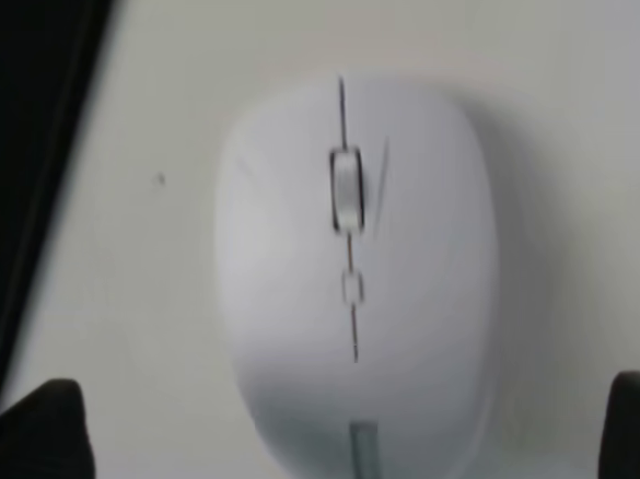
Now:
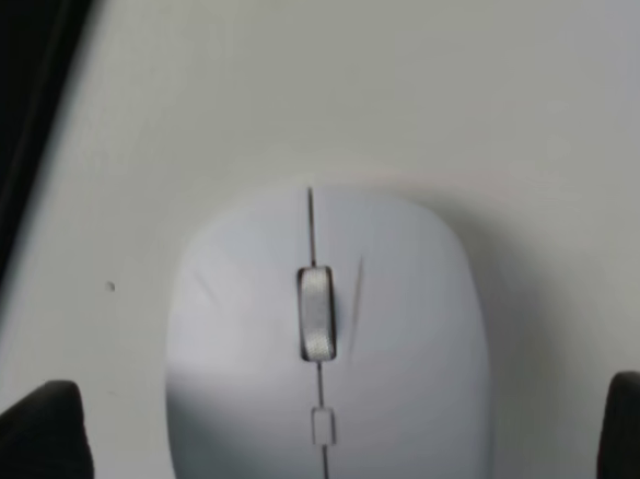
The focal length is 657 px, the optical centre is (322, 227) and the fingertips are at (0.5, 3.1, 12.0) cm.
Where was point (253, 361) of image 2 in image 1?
[288, 232]
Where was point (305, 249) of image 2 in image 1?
[337, 133]
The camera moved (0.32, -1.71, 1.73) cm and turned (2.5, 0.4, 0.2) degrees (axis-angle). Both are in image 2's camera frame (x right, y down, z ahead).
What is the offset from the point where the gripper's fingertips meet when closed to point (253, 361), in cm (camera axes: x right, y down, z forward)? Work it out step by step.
Match in image 1: (288, 232)
Lens distortion: small
With the camera's turn undone = (288, 232) rotated by (-2.5, -0.4, -0.2) degrees = (283, 261)
Shift in y = 261 − 361 = -100 px
Pixels from centre = 261 − 227 = 34 px
Depth = (focal length × move down − pixels from centre × move ahead) ÷ shift = (657 × (-1.71) − 34 × 1.73) ÷ (-100) = (-1123.47 − 58.82) ÷ (-100) = -1182.29 ÷ (-100) = 11.8 cm
Right of the camera = (x − centre x) × depth ÷ focal length = (253 − 322) × 11.8 ÷ 657 = -1.2 cm
Down from the camera = (y − centre y) × depth ÷ focal length = (361 − 227) × 11.8 ÷ 657 = 2.4 cm
Offset = (right, down, depth) − fingertips = (-1.2, 2.4, 11.8) − (0.5, 3.1, 12.0) = (-1.7, -0.7, -0.2) cm
Is that point where the fingertips would close? yes
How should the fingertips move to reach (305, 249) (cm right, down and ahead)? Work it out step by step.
Match in image 1: (337, 133)
Lens distortion: small
With the camera's turn undone = (337, 133) rotated by (-2.5, -0.4, -0.2) degrees = (332, 162)
Shift in y = 162 − 249 = -87 px
Pixels from centre = 162 − 227 = -65 px
Depth = (focal length × move down − pixels from centre × move ahead) ÷ shift = (657 × (-1.71) − (-65) × 1.73) ÷ (-87) = (-1123.47 − (-112.45)) ÷ (-87) = -1011.02 ÷ (-87) = 11.6 cm
Right of the camera = (x − centre x) × depth ÷ focal length = (305 − 322) × 11.6 ÷ 657 = -0.3 cm
Down from the camera = (y − centre y) × depth ÷ focal length = (249 − 227) × 11.6 ÷ 657 = 0.4 cm
Offset = (right, down, depth) − fingertips = (-0.3, 0.4, 11.6) − (0.5, 3.1, 12.0) = (-0.8, -2.7, -0.4) cm
Is that point where the fingertips would close? no
